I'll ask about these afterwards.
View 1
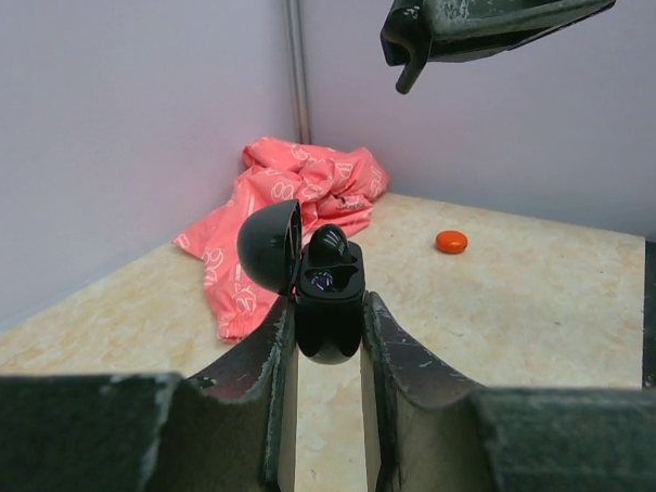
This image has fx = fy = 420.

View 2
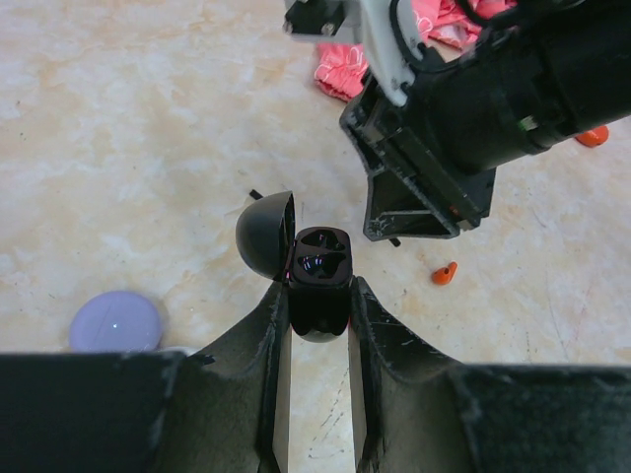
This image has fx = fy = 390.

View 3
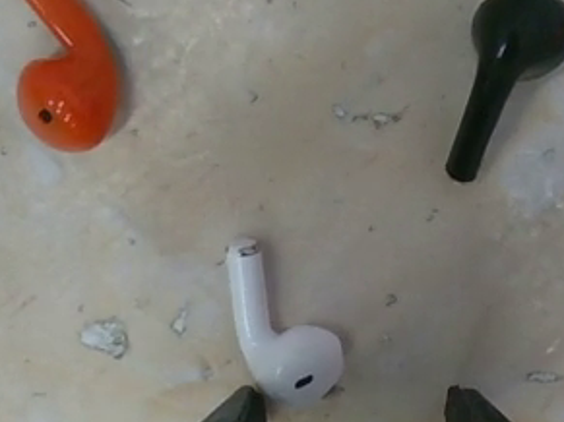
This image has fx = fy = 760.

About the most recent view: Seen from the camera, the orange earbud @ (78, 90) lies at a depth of 0.125 m.
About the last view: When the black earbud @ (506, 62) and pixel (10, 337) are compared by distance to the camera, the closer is the black earbud @ (506, 62).
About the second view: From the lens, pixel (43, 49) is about 0.328 m away.
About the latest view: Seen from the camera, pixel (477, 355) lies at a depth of 0.143 m.
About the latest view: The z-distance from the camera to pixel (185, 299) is 0.144 m.
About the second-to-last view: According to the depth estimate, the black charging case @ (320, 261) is 0.131 m from the camera.
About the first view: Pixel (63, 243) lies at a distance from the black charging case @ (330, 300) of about 0.625 m.
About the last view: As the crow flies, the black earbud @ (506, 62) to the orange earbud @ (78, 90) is 0.066 m.
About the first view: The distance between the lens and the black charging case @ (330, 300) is 0.121 m.
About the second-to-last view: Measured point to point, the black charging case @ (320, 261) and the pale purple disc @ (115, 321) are 0.154 m apart.
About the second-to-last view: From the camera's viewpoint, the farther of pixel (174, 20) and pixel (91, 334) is pixel (174, 20).
